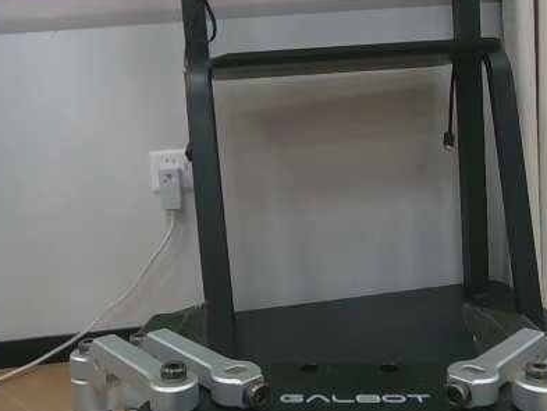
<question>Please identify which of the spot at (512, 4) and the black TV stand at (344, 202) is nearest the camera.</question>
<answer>spot at (512, 4)</answer>
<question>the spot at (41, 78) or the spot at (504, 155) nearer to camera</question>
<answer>spot at (504, 155)</answer>
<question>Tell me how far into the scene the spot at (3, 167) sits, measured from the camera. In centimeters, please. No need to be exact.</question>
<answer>113</answer>
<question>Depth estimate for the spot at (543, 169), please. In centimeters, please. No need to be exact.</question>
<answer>102</answer>
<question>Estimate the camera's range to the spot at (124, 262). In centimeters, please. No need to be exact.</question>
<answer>117</answer>
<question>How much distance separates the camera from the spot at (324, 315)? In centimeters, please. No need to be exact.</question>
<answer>109</answer>
